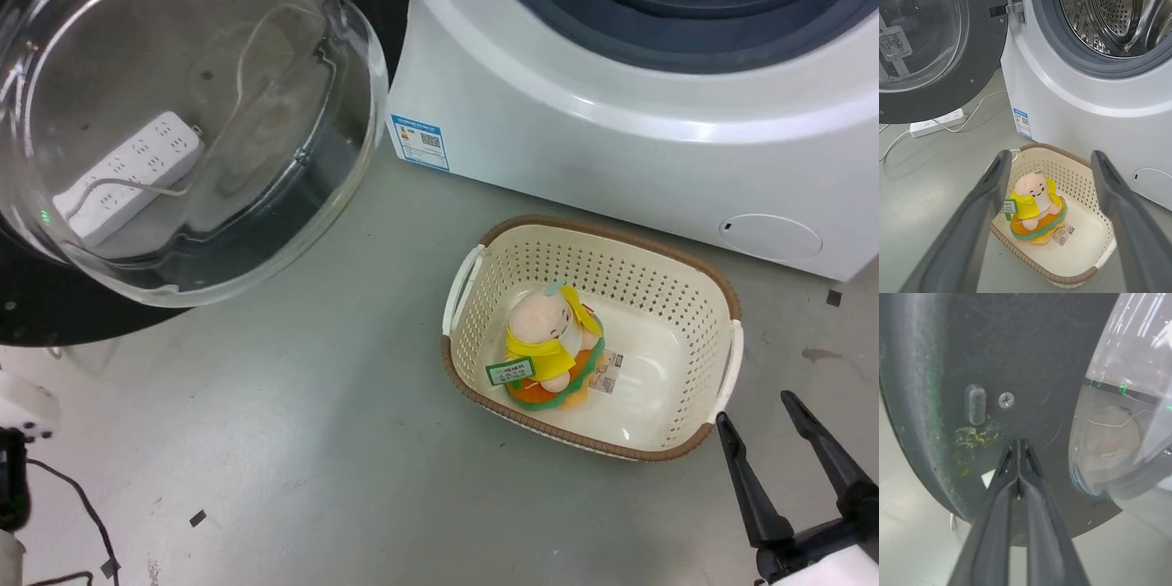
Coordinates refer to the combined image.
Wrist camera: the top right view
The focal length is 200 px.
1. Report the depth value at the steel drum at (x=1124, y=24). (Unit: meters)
In camera coordinates, the steel drum at (x=1124, y=24) has a depth of 0.633 meters.
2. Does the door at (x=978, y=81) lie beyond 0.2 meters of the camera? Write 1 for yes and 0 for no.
1
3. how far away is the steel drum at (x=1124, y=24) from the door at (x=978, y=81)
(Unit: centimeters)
Going straight from the door at (x=978, y=81) to the steel drum at (x=1124, y=24) covers 53.2 centimeters.
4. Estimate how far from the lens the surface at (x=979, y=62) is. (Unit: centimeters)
Measured from the camera, the surface at (x=979, y=62) is 47.7 centimeters away.
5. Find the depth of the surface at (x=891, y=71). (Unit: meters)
From where the picture was taken, the surface at (x=891, y=71) is about 0.408 meters away.
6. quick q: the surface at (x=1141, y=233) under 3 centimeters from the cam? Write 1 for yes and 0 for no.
0
